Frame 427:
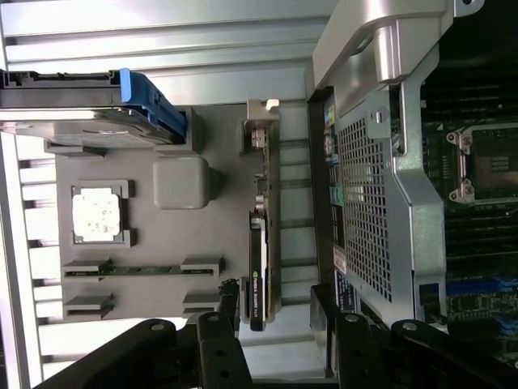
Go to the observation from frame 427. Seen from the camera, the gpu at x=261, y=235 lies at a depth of 0.240m.
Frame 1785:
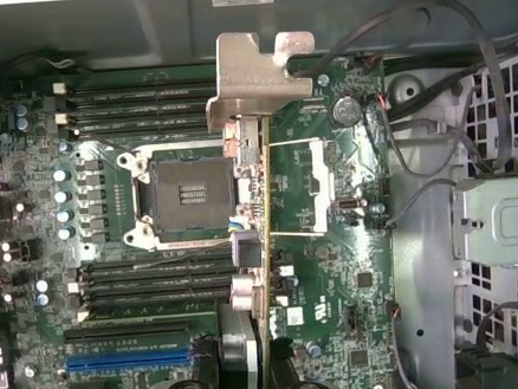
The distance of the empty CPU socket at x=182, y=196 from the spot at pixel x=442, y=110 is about 0.209m.
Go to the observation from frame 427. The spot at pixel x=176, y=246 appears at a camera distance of 0.316m.
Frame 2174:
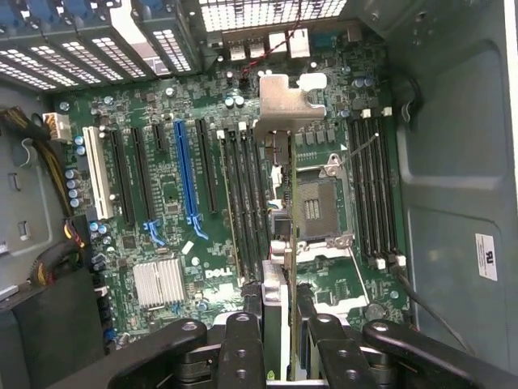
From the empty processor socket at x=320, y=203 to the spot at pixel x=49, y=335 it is 0.245m.
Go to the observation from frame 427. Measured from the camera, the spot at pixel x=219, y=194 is 0.315m away.
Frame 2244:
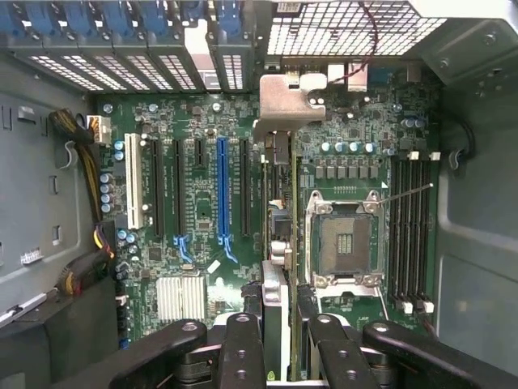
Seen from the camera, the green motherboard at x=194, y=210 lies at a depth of 0.302m.
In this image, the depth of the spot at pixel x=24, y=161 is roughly 0.209m.
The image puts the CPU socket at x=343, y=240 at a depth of 0.307m.
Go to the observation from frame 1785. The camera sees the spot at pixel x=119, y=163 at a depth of 0.324m.
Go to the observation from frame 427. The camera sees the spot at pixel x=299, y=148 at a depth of 0.318m.
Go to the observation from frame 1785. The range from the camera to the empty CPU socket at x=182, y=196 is 0.329m.
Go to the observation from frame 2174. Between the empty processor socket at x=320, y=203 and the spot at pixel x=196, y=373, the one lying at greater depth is the empty processor socket at x=320, y=203.
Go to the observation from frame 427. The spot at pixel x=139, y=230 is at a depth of 0.314m.
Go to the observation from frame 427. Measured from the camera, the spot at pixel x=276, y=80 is 0.314m away.
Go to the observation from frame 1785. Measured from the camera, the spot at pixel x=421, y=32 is 0.298m away.
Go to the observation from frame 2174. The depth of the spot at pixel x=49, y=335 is 0.226m.
